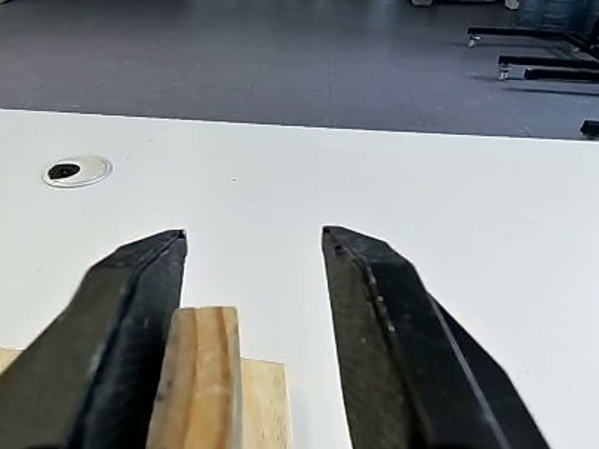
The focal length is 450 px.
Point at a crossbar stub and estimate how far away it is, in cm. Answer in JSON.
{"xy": [190, 406], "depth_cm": 6.8}
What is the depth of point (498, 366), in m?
0.06
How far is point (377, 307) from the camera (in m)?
0.07
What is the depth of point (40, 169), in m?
0.43
